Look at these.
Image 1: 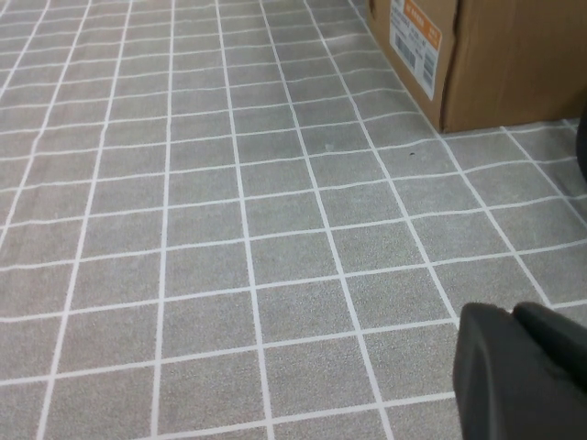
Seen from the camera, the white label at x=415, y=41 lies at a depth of 43 centimetres.
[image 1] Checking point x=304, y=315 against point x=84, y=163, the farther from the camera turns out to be point x=84, y=163.
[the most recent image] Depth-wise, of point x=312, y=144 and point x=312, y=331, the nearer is point x=312, y=331.
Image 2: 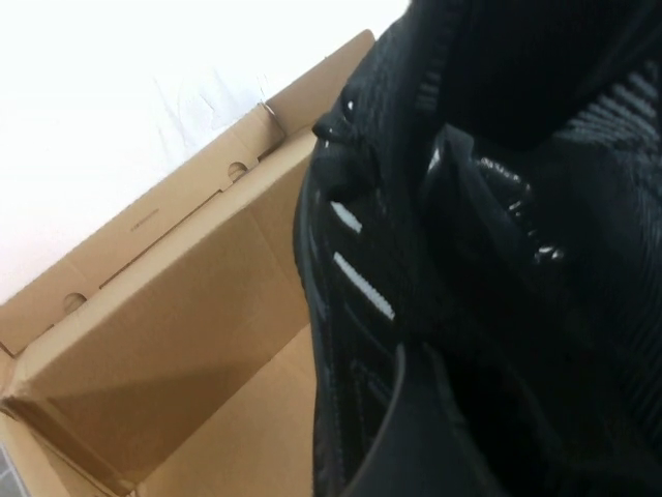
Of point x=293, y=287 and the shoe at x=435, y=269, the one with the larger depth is point x=293, y=287.
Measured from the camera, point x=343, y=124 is 13 centimetres away.
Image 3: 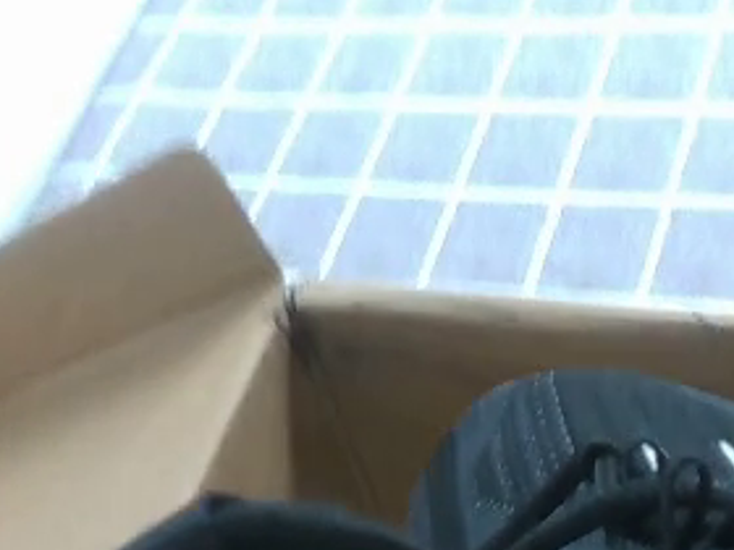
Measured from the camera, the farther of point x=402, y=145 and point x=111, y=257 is point x=402, y=145.
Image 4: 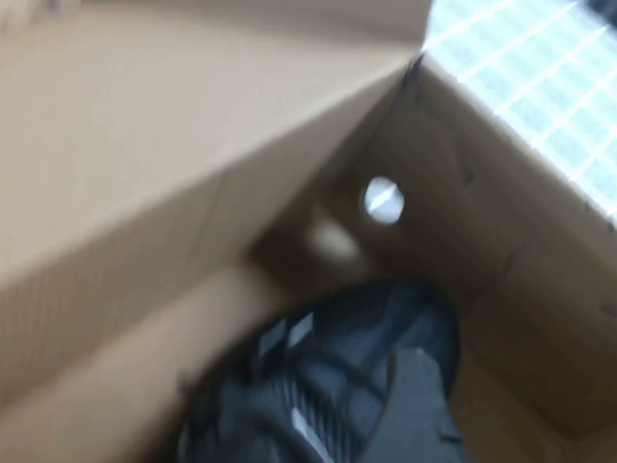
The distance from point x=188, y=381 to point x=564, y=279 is 18 centimetres.
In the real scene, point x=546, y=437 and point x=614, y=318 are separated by 9 centimetres, point to point.
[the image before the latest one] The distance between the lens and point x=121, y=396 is 41 centimetres.
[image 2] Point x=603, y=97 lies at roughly 11 centimetres from the camera.
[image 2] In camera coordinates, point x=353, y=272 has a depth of 13 centimetres.
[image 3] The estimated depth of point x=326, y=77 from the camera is 67 centimetres.
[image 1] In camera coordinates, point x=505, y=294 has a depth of 29 centimetres.
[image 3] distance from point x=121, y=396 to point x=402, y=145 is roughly 25 centimetres
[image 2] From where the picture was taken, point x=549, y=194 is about 12 centimetres away.
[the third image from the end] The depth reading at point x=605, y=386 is 11 centimetres.
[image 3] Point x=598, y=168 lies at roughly 60 centimetres from the camera.
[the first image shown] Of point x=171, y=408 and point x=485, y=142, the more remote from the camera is point x=485, y=142.
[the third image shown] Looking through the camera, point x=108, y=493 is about 38 centimetres away.
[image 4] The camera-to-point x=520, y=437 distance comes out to 36 centimetres.
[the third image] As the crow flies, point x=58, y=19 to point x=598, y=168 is 24 centimetres.
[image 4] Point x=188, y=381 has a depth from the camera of 31 centimetres.
